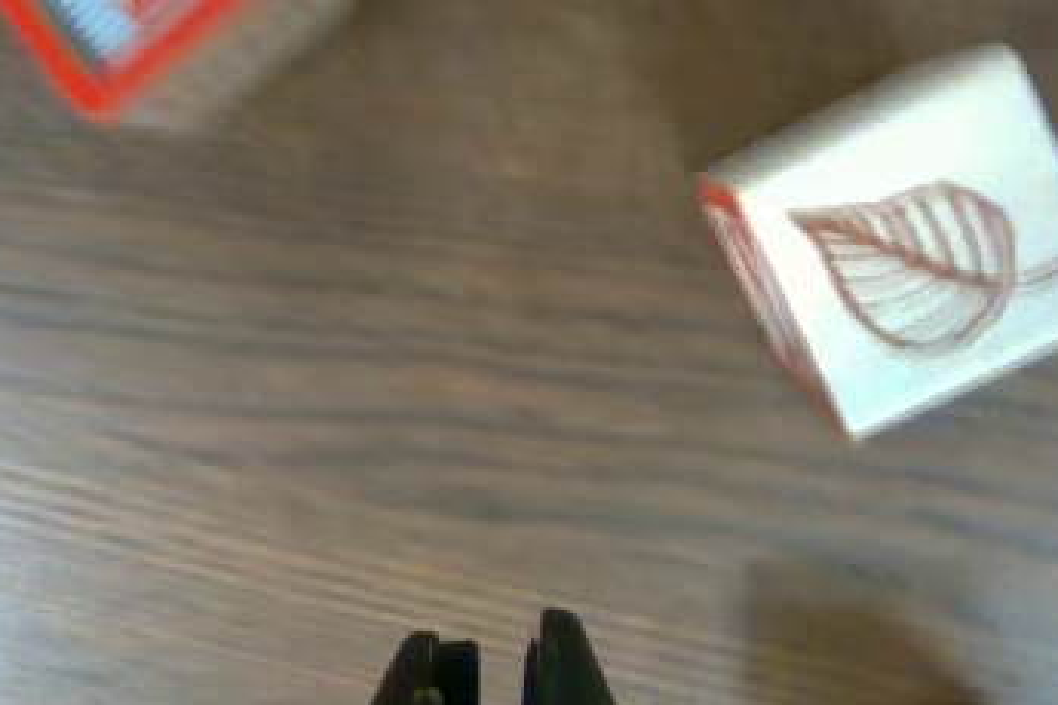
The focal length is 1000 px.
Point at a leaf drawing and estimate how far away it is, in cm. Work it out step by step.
Position in the image: (915, 249)
Opposite edges: (845, 299), (997, 207)
Span in pixels = √((997 − 845)² + (299 − 207)²) = 178 px
Physical span ≈ 1.7 cm
Depth = focal length × physical span / span in pixels = 1000 × 1.7 / 178 = 9.6 cm
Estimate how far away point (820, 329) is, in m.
0.103
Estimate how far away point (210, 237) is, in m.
0.141
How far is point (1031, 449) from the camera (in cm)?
13.3
